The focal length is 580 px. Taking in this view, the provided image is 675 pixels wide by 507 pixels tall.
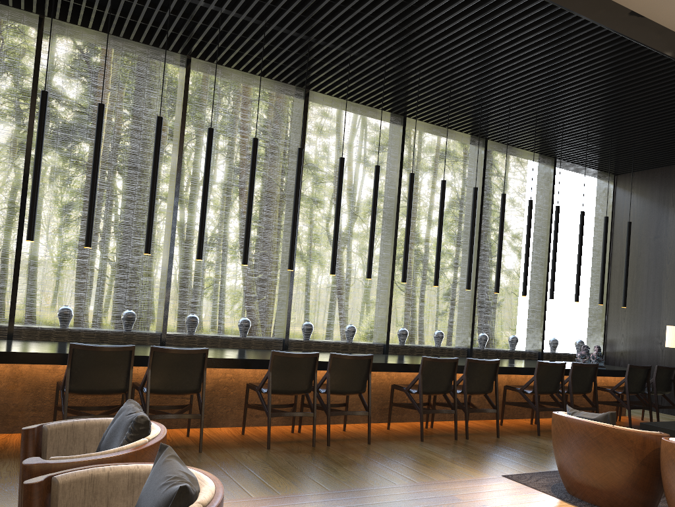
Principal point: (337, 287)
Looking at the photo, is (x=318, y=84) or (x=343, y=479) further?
(x=318, y=84)

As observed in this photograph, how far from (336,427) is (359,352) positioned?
1874 millimetres

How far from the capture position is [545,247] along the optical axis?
31.1ft

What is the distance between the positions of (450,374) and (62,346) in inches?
145

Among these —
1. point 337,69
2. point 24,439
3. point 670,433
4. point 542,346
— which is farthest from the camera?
point 542,346

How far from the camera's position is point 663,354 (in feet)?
30.2

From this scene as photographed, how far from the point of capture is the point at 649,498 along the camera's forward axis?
12.9 feet

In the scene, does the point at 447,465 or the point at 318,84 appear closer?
the point at 447,465

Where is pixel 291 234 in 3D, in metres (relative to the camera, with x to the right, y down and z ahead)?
(-0.47, -0.55, 5.98)

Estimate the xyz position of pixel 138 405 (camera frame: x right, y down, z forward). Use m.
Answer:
(-0.98, 0.57, 2.87)

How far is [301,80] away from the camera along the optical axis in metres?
7.05

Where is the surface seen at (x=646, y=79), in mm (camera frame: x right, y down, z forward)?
(3306, -2229, 6246)

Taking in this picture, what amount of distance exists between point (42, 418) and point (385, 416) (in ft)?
11.3

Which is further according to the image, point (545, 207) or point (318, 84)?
point (545, 207)

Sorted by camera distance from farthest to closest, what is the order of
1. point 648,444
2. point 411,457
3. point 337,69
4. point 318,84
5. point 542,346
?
1. point 542,346
2. point 318,84
3. point 337,69
4. point 411,457
5. point 648,444

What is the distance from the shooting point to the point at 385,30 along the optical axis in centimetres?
562

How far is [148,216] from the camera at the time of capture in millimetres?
5287

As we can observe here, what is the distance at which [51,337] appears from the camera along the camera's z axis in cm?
603

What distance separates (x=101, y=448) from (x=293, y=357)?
7.99ft

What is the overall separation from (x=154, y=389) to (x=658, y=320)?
8.09m

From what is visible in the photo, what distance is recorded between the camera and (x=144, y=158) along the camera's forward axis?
18922mm

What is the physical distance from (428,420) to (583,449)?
9.51 feet

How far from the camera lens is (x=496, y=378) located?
628cm
